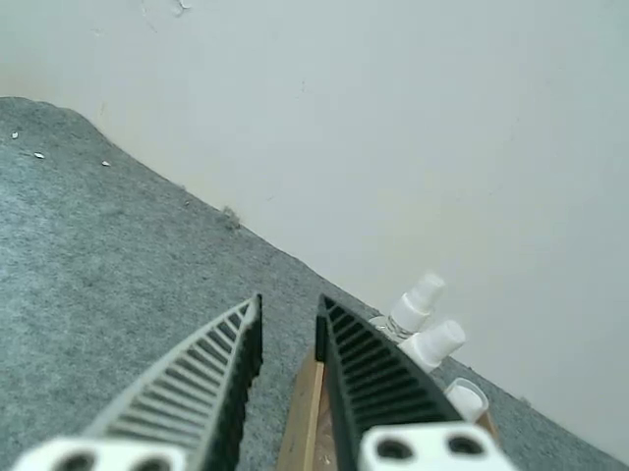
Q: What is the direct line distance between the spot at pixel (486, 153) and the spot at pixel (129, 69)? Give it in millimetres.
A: About 428 mm.
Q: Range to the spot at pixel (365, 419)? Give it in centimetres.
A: Around 8.9 cm.
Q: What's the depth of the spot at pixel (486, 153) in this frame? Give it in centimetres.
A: 46.9 cm from the camera.
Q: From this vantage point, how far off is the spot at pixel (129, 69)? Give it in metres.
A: Roughly 0.546 m from the viewpoint.
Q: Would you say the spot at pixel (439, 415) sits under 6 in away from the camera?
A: Yes.
